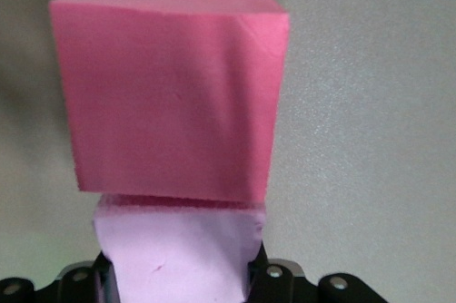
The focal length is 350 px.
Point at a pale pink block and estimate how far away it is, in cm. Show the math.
Position in the image: (176, 254)
Endpoints: (112, 263), (247, 271)
Size in the image = √((247 - 112)² + (271 - 263)²) = 135 px
Real size ≈ 4.8 cm
Distance from the camera = focal length × real size / size in the image = 350 × 4.8 / 135 = 12.4 cm
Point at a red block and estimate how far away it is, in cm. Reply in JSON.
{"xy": [171, 105], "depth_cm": 9.8}
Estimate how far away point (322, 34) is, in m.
0.15
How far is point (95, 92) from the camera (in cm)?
9.6
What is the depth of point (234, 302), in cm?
12.9
